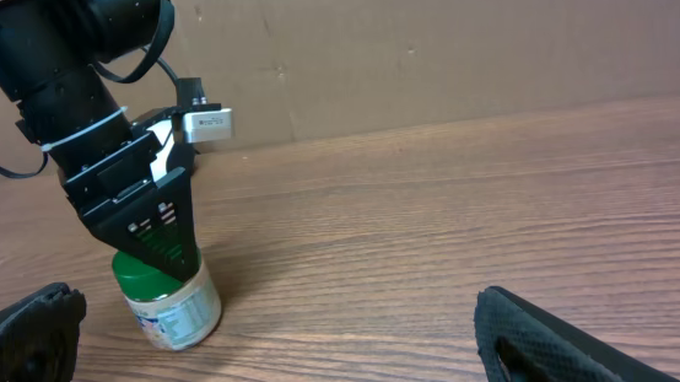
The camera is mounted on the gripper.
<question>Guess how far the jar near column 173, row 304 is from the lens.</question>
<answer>The depth is 0.301m.</answer>
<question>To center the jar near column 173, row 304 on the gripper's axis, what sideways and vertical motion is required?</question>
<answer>The gripper should go 0.086m left and 0.153m down.</answer>
